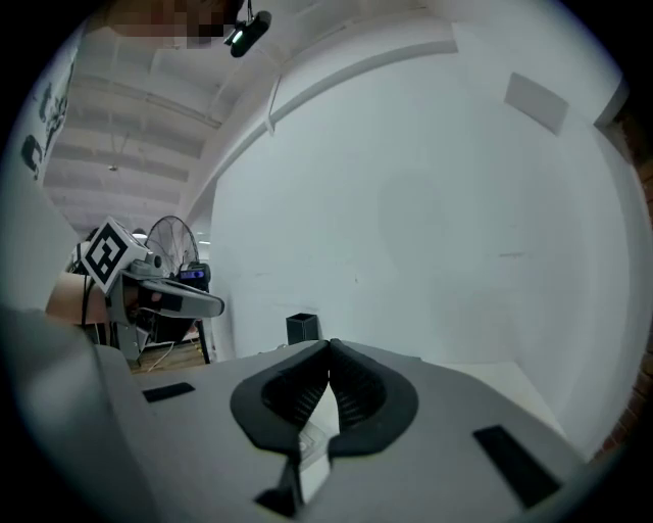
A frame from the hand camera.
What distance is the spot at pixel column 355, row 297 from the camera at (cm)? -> Its depth is about 54.0 centimeters.
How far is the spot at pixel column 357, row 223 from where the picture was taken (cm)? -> That's 54.6 centimeters.
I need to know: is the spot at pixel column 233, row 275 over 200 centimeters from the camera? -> No
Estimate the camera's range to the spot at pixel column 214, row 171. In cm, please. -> I'd say 135.8 centimeters.
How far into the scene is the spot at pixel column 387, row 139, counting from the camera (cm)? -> That's 48.5 centimeters.
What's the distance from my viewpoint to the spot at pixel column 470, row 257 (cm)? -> Somewhere near 34.9 centimeters.
